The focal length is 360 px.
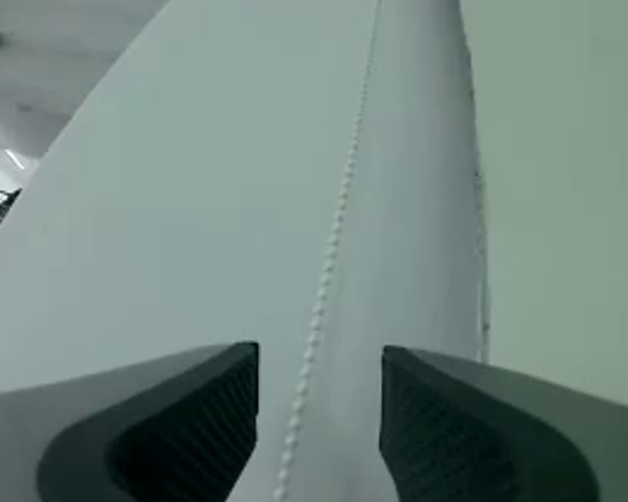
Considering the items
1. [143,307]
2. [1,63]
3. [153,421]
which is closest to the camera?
[153,421]

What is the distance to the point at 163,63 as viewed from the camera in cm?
17.2

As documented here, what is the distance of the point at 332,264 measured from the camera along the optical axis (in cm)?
14.9

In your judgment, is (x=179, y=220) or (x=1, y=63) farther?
(x=1, y=63)

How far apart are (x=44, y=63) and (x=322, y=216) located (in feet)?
7.058

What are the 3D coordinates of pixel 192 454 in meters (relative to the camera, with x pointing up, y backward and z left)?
(-0.047, -0.077, 0.027)

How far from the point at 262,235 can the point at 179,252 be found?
3.4cm

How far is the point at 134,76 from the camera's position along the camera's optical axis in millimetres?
169

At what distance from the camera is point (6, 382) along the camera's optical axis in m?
0.127

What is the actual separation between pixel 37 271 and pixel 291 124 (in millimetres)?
134

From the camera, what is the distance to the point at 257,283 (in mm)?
145

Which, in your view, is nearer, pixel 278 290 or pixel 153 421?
pixel 153 421

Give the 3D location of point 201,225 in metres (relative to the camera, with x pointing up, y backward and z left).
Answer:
(0.010, -0.148, 0.047)

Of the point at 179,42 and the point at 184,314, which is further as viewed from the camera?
the point at 179,42

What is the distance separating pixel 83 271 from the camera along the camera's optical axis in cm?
14.0

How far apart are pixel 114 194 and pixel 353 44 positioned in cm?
15.6

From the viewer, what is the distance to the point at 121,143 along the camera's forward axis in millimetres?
153

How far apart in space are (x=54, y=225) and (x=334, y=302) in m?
0.127

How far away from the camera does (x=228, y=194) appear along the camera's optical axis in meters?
0.152

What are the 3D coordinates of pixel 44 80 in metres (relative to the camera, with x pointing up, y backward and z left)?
(0.814, -1.475, 1.400)

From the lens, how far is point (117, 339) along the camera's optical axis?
0.444ft

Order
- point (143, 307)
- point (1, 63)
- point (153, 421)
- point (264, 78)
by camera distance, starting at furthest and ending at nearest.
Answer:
1. point (1, 63)
2. point (264, 78)
3. point (143, 307)
4. point (153, 421)

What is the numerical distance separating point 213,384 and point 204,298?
6.6cm
